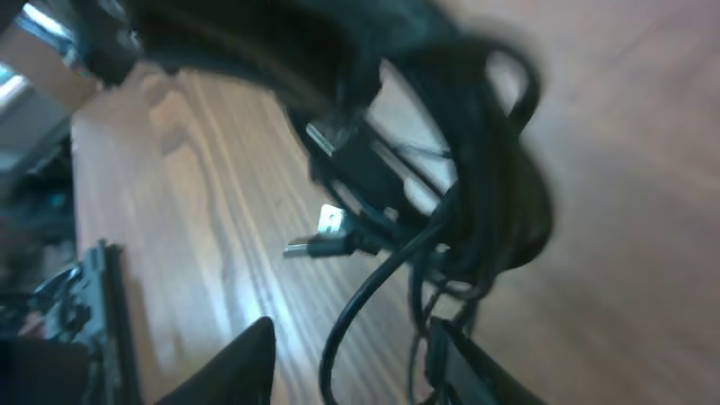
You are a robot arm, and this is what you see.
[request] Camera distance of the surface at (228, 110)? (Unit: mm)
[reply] Maybe 408 millimetres.
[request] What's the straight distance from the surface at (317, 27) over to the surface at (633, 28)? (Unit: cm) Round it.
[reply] About 25 centimetres apart.
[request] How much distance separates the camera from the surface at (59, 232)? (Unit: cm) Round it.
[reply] Its depth is about 174 centimetres.
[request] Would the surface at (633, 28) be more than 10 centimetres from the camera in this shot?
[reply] yes
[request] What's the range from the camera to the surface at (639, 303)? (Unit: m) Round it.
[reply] Roughly 0.17 metres.
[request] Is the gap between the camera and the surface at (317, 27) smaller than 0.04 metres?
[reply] no
